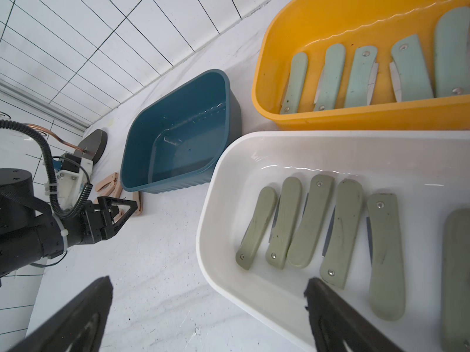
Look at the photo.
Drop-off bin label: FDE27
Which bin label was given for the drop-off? The drop-off bin label is FDE27.
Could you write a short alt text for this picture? Plastic bins on a pale marbled surface, two of them holding rows of green-handled items, with a black robot arm nearby.
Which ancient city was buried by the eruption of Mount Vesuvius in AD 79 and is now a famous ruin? Pompeii
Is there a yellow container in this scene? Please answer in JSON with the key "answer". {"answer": "yes"}
how much sideways and how much vertical for the gripper to target the white box at 238,145
A rough figure will do. 0.04 meters to the right and 0.01 meters up.
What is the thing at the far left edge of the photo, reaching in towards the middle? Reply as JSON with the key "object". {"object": "black robot arm with a gripper"}
